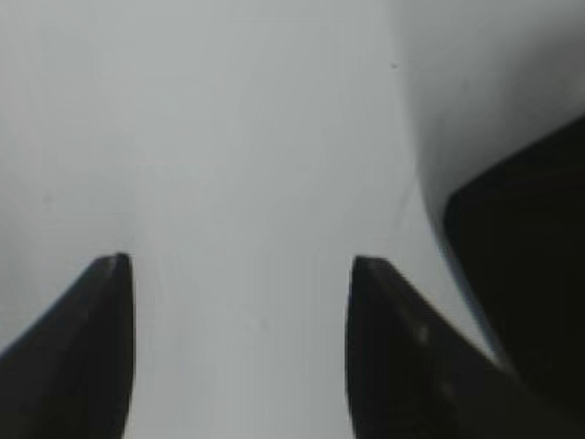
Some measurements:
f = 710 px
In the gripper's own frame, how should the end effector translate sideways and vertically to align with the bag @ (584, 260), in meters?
right: 0.117 m, down: 0.058 m

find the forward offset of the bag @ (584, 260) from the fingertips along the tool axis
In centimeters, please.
10.8 cm

